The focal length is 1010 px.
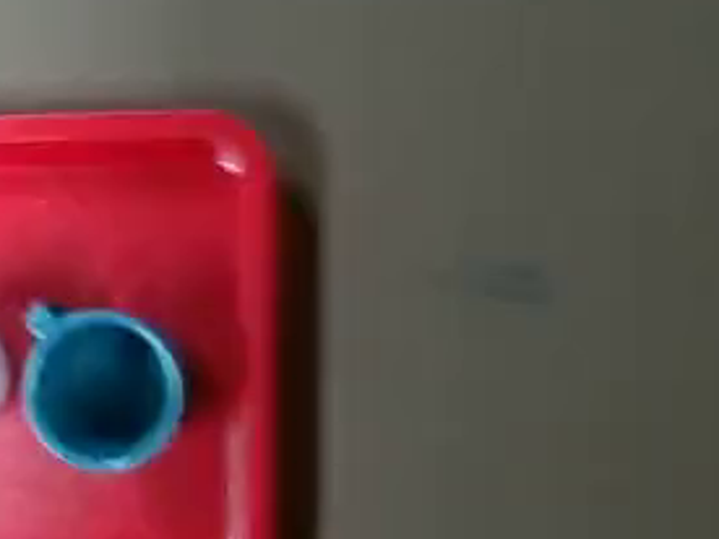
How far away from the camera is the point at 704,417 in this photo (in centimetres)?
52.1

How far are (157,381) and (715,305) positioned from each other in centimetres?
27.6

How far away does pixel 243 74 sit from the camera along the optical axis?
1.726ft

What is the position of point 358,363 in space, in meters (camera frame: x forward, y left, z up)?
(0.525, 0.002, -0.049)

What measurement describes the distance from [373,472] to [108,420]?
141 mm

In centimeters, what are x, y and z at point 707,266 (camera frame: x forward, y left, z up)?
(52.1, -16.3, 0.0)

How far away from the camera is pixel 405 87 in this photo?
0.524 meters

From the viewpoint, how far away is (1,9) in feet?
1.734

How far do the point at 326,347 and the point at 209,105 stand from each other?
0.140 m

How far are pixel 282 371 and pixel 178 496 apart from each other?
0.289 ft

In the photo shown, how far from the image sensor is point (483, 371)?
52.4cm

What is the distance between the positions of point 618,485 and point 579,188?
14.8 cm

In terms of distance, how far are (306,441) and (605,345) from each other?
0.155 meters

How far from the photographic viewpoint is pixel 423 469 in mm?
524

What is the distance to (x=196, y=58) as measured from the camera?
20.73 inches

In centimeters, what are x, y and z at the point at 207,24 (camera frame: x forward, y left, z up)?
(52.6, 8.0, 12.6)

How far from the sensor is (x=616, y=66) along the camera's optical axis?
1.712 feet

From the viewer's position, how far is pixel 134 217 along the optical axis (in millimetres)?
526
